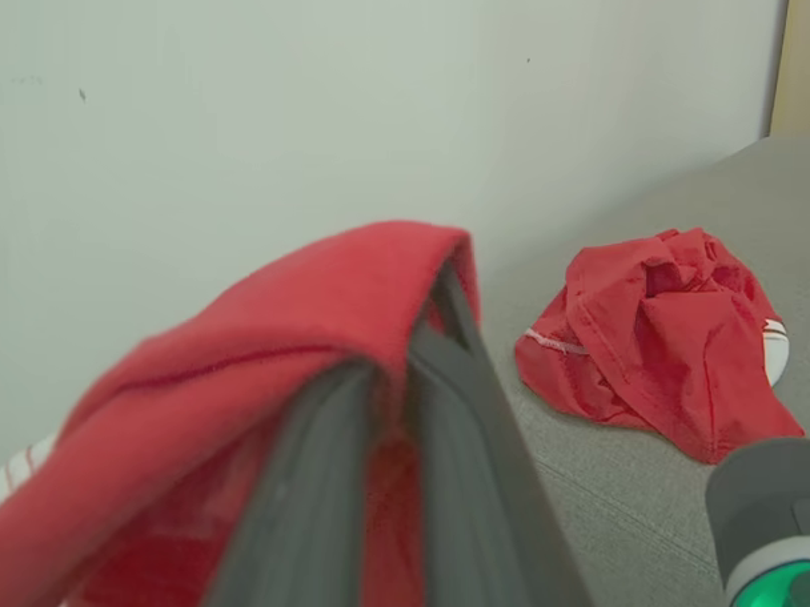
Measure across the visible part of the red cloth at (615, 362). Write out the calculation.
Physical size: about 19.3 cm
Endpoints: (525, 382), (762, 331)
Size in pixels = sqrt((762 - 525)^2 + (382 - 331)^2) = 242 px
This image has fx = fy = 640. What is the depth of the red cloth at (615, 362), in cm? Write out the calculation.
Distance from the camera = focal length * physical size / size in pixels = 640 * 19.3 / 242 = 51.0 cm
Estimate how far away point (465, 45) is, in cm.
78.8
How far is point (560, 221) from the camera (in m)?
1.026
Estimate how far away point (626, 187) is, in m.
1.145
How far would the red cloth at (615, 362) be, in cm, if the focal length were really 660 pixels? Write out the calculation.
Distance from the camera = focal length * physical size / size in pixels = 660 * 19.3 / 242 = 52.6 cm
